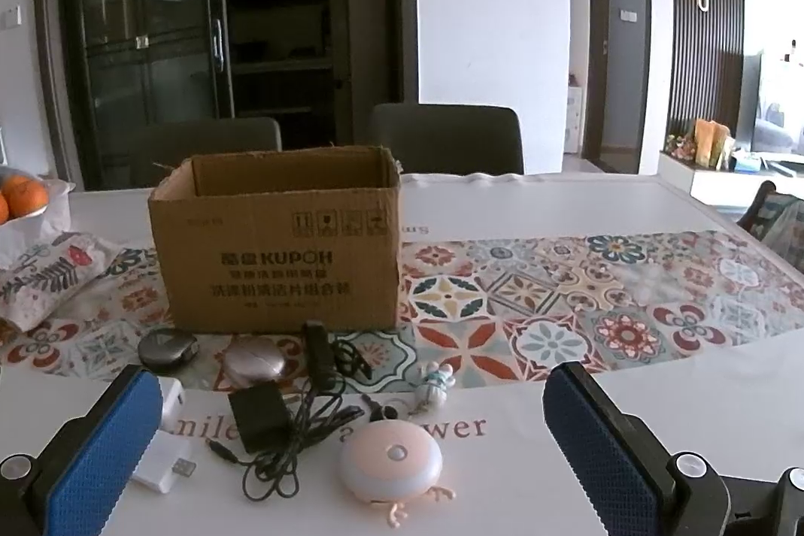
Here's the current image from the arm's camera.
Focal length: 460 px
To head to the pink round light, should the open cardboard box at [277, 243] move down or up in the image?
down
Compared to the pink round light, is the silver round case at [256, 360] more to the left or to the right in this photo?
left
Looking at the picture, is the open cardboard box at [277, 243] down or up from the black round case at [169, 350]? Just say which.
up
